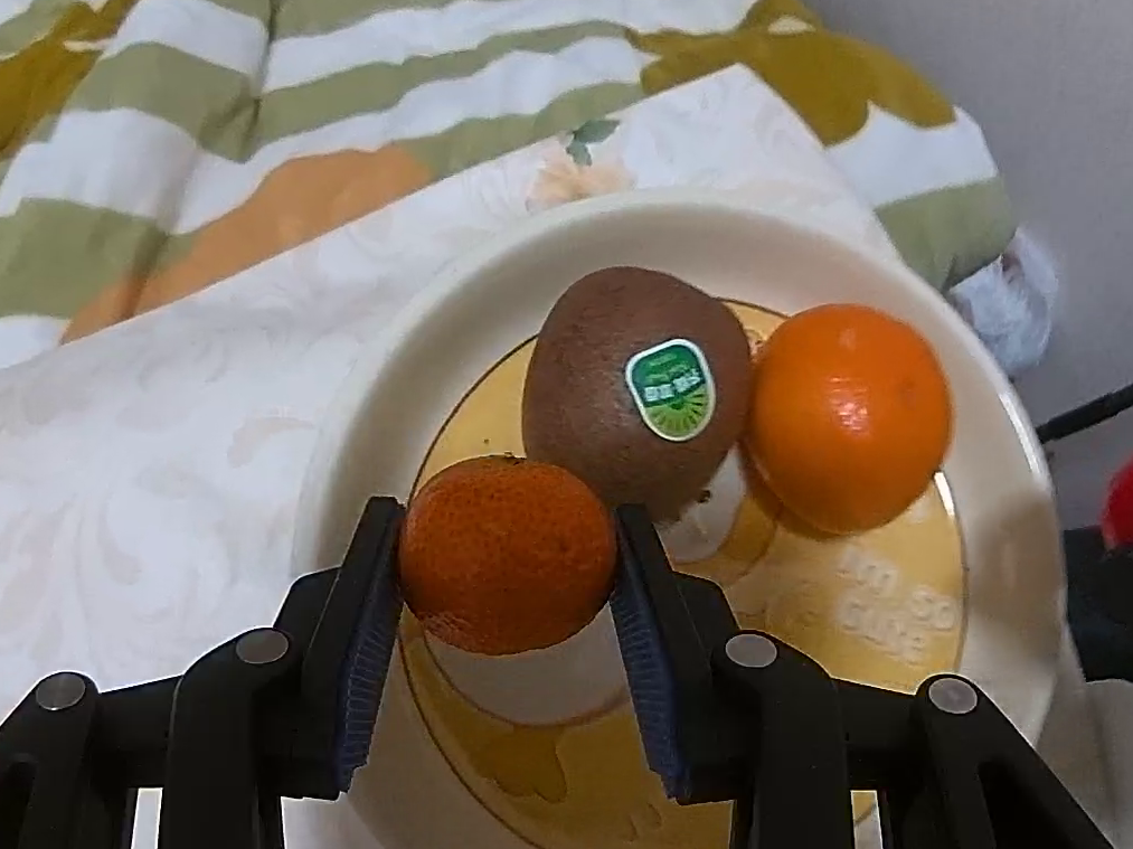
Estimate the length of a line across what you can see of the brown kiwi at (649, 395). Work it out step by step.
Actual span ≈ 5.0 cm
Edges: (537, 339), (737, 439)
Apparent span = √((737 − 537)² + (439 − 339)²) = 224 px
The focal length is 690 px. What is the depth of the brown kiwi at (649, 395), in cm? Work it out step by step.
Depth = focal length × actual span ÷ apparent span = 690 × 5.0 ÷ 224 = 15.4 cm
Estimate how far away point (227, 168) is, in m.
0.441
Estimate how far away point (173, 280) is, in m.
0.375
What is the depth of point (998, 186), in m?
0.388
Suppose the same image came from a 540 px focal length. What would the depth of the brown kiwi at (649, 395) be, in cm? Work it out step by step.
Depth = focal length × actual span ÷ apparent span = 540 × 5.0 ÷ 224 = 12.1 cm
